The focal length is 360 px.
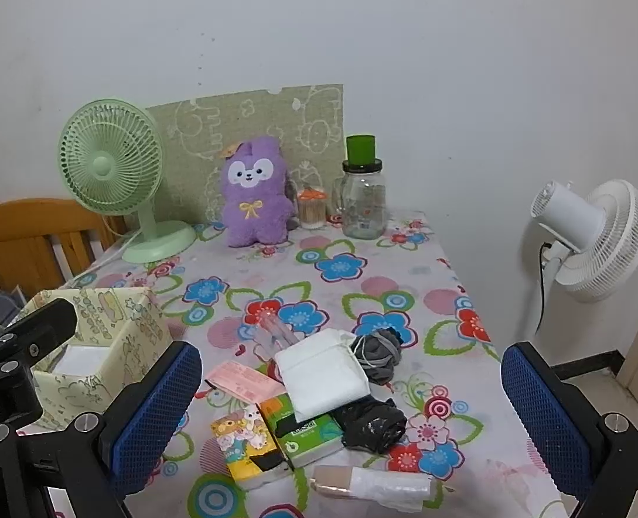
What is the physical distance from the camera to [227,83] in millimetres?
672

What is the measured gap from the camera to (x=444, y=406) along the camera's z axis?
1.054 feet

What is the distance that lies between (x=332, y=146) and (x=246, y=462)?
24.60 inches

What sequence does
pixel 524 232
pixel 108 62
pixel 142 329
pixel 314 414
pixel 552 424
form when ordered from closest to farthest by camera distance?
pixel 552 424 → pixel 314 414 → pixel 142 329 → pixel 108 62 → pixel 524 232

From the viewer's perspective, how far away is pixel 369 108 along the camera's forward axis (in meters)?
0.690

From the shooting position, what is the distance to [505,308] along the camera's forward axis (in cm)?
90.9

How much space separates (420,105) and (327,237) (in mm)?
338

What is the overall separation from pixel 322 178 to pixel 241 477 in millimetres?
625

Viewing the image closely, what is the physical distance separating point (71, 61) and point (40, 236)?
0.494 meters

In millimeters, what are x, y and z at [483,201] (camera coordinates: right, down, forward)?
(380, -133, 770)

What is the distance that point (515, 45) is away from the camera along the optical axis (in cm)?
59.4

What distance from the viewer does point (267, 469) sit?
10.16 inches

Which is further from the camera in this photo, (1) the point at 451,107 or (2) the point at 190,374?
(1) the point at 451,107

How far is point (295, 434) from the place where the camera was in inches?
11.30

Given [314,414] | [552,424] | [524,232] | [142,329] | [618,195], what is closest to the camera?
[552,424]

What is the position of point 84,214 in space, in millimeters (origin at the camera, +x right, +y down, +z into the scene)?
(-603, -104, 775)

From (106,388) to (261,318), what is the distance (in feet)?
0.808

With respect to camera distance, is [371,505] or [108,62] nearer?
[371,505]

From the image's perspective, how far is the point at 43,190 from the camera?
0.782 metres

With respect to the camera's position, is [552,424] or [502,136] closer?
[552,424]

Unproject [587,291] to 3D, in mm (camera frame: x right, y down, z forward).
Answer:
(536, 73, 579)

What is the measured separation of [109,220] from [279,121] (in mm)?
477

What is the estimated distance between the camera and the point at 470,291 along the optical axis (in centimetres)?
88.3
